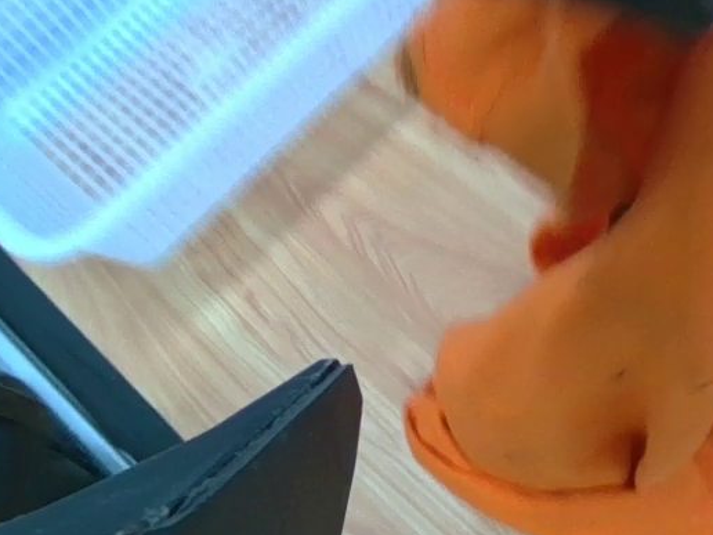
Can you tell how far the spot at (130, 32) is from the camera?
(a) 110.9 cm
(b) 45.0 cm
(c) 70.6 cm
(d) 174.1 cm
c
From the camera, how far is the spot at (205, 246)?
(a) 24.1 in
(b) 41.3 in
a
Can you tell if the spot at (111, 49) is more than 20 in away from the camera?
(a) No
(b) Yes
b
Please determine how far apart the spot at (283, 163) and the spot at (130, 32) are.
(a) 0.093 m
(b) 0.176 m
b
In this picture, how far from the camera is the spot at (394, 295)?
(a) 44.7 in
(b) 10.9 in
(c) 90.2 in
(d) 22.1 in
d
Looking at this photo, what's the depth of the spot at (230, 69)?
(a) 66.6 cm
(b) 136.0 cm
a
